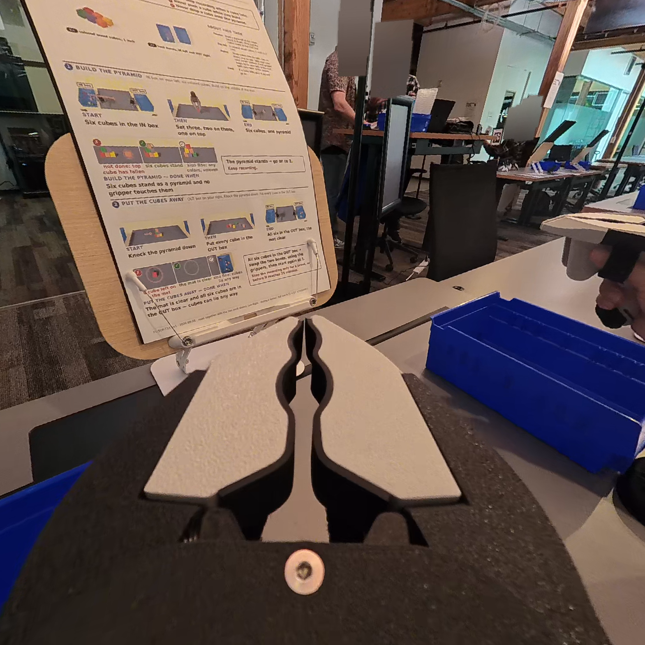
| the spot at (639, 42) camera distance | 5418 millimetres |
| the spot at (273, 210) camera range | 457 millimetres |
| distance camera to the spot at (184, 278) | 384 millimetres |
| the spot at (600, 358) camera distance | 551 millimetres |
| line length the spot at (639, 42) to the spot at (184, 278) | 8104 millimetres |
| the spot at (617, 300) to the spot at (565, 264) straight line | 64 millimetres |
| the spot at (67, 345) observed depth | 1772 millimetres |
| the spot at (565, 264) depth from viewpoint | 400 millimetres |
